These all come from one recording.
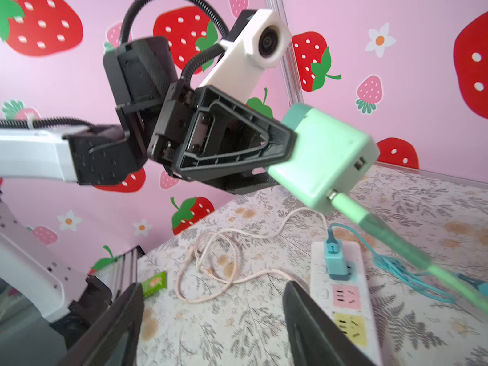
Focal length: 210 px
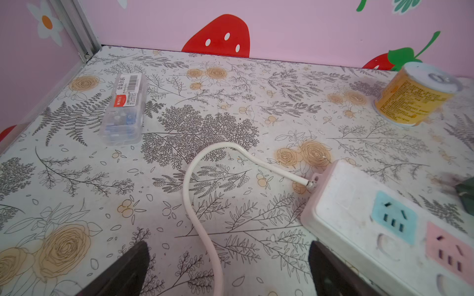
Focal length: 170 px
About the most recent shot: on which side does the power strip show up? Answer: right
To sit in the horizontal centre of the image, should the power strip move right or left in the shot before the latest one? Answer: left
